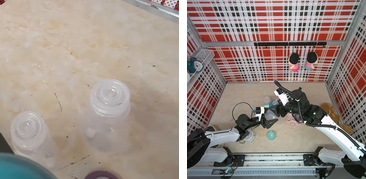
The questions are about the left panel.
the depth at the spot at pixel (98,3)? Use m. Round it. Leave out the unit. 0.72
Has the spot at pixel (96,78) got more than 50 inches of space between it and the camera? No
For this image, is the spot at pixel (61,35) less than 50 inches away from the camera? Yes
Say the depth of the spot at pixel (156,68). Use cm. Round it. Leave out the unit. 59
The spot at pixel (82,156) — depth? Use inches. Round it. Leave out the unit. 18
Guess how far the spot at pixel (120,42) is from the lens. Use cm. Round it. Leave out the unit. 63
